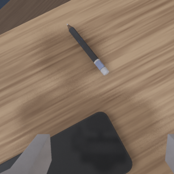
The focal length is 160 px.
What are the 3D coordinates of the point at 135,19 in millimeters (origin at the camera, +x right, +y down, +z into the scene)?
(71, -99, 230)

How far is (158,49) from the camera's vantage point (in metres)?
0.217

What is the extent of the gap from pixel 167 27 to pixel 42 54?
18.4 cm

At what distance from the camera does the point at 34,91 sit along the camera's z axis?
21.7 cm

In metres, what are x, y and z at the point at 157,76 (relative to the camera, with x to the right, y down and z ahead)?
(0.096, -0.014, 0.209)

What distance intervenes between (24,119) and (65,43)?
11.9cm

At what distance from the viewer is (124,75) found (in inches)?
8.39

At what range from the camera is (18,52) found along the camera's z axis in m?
0.232

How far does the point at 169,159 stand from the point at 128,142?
0.328ft

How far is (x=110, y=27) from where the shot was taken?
9.06 inches

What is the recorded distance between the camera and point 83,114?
8.10 inches

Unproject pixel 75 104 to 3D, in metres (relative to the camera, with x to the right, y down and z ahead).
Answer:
(-0.016, 0.023, 0.209)

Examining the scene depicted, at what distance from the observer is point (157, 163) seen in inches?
7.35

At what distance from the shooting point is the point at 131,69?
214 millimetres

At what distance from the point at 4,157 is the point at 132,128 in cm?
16.4

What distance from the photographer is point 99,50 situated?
22.4cm

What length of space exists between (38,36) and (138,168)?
22.3 centimetres

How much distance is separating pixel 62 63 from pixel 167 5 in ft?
0.585
